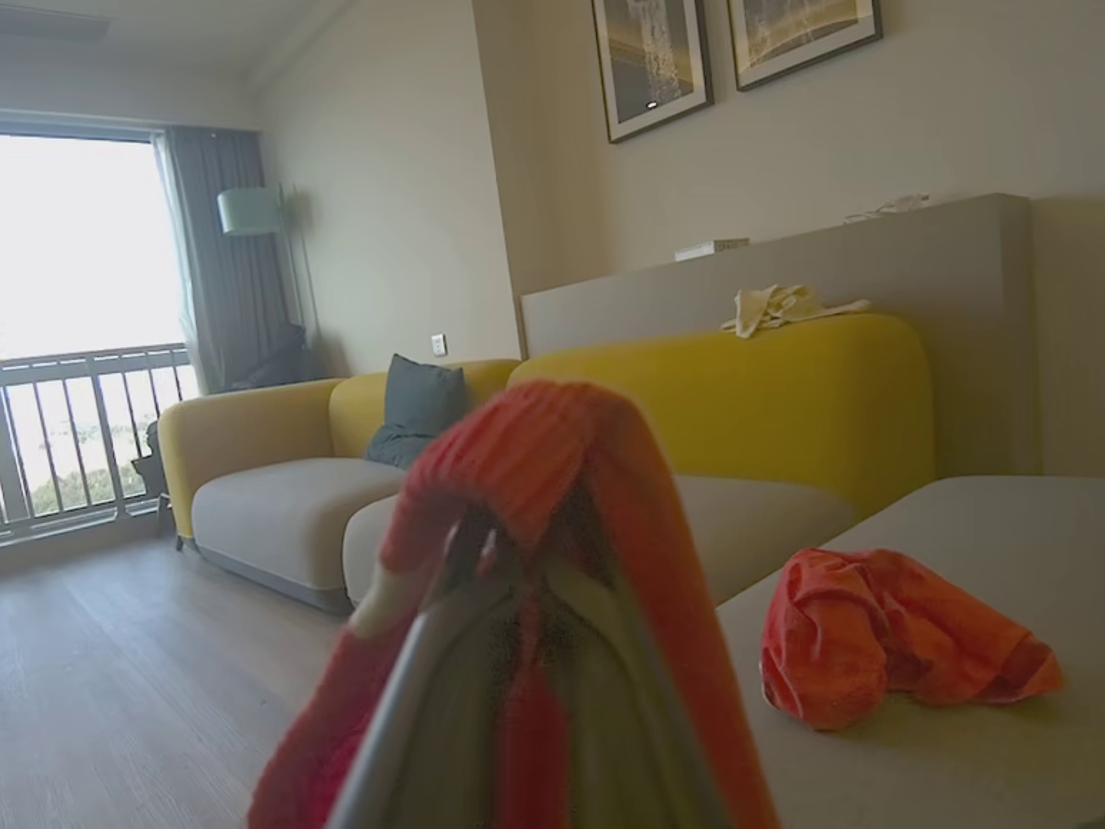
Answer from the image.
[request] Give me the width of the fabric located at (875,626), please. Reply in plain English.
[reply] The fabric located at (875,626) measures 4.5 inches across.
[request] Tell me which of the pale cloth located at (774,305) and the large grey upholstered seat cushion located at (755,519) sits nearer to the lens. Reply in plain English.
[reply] Weighing the pale cloth located at (774,305) against the large grey upholstered seat cushion located at (755,519) for camera distance, the nearer is the large grey upholstered seat cushion.
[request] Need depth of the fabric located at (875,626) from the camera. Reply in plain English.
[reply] The fabric located at (875,626) appears at a camera distance of 21.5 inches.
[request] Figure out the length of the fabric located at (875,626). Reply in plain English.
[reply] The actual length of the fabric located at (875,626) is close to 7.3 inches.
